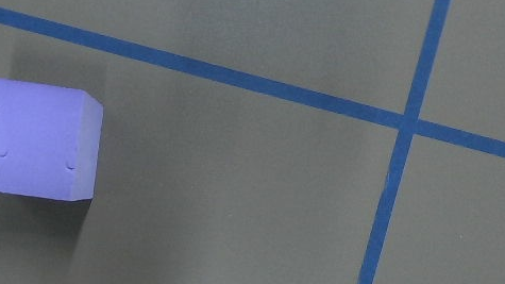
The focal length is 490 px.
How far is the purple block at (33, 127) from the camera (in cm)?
26.2
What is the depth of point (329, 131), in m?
0.325
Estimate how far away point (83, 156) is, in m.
0.281
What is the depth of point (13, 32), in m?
0.321
